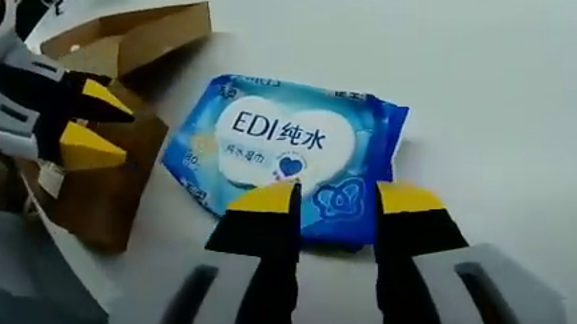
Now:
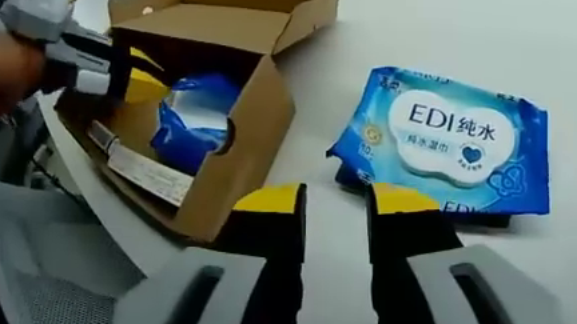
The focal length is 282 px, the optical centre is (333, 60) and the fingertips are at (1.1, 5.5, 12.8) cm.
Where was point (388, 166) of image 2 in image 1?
[212, 176]
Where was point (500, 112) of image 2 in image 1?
[339, 114]
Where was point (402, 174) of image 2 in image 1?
[224, 185]
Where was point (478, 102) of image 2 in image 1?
[313, 103]
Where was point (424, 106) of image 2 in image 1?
[249, 113]
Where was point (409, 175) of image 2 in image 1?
[230, 186]
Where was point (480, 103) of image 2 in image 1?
[314, 105]
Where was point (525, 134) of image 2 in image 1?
[373, 138]
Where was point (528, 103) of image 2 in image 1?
[377, 99]
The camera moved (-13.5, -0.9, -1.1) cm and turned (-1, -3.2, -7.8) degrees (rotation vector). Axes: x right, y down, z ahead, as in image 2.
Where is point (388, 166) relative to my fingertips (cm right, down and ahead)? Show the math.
Match in image 1: (212, 176)
Lens distortion: too large to triangulate
Depth by eye ≈ 20.3 cm
Right of the camera ≈ 4.2 cm
Down from the camera ≈ 8.1 cm
From the fingertips = (right, down, depth) - fingertips = (4.2, 8.1, 20.3) - (1.1, 5.5, 12.8) = (3.1, 2.6, 7.5) cm
Between the fingers? no
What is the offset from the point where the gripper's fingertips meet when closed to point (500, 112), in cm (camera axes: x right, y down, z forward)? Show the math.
Match in image 1: (339, 114)
Lens distortion: too large to triangulate
Depth by eye ≈ 21.0 cm
Right of the camera ≈ 14.4 cm
Down from the camera ≈ 4.5 cm
From the fingertips = (right, down, depth) - fingertips = (14.4, 4.5, 21.0) - (1.1, 5.5, 12.8) = (13.3, -1.0, 8.2) cm
Between the fingers? no
